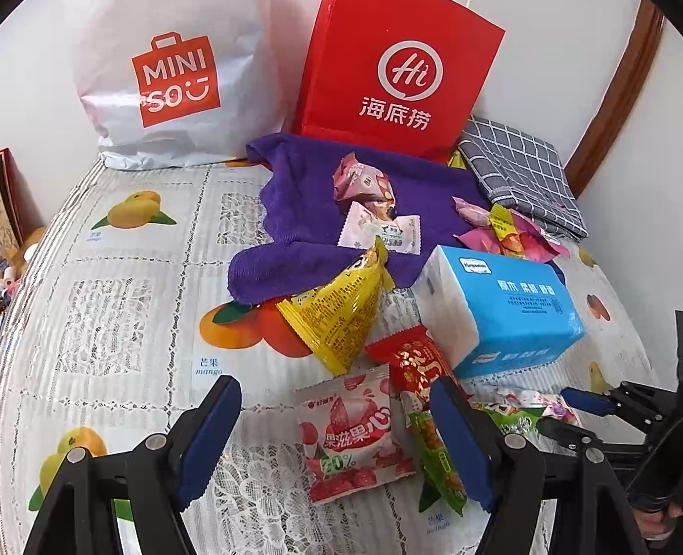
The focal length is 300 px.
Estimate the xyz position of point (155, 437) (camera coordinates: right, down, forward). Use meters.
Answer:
(-0.052, 0.044, 0.064)

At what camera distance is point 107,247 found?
20.8cm

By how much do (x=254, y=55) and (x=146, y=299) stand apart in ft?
0.830

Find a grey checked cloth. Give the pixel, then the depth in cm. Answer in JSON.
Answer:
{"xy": [525, 180], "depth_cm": 44.6}

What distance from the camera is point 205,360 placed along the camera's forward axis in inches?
6.87

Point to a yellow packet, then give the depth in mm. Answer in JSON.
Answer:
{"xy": [342, 308], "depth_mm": 190}

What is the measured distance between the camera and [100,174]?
275mm

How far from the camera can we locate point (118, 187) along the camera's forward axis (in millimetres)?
266

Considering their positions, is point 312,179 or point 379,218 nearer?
point 379,218

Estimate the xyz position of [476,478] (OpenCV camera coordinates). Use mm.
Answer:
(37, 54, 63)

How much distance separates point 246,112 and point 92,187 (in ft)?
0.669

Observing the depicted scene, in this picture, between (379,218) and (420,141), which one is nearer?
(379,218)

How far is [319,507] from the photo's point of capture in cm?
13.2

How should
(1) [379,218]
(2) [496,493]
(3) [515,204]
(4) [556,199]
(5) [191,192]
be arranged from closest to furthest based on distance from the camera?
1. (2) [496,493]
2. (1) [379,218]
3. (5) [191,192]
4. (3) [515,204]
5. (4) [556,199]

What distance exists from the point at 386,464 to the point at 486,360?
0.103 metres

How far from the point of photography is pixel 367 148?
37.3 cm

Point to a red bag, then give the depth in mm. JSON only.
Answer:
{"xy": [396, 61], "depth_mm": 293}

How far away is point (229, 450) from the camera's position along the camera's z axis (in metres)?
0.142

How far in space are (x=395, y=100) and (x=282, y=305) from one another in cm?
29.5

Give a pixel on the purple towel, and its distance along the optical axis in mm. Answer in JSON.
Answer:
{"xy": [292, 204], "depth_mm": 258}

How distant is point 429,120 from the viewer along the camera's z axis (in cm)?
36.4

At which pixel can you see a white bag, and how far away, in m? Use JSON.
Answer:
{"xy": [169, 66], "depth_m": 0.218}

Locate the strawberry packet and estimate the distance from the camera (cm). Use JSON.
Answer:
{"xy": [354, 444], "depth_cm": 14.5}
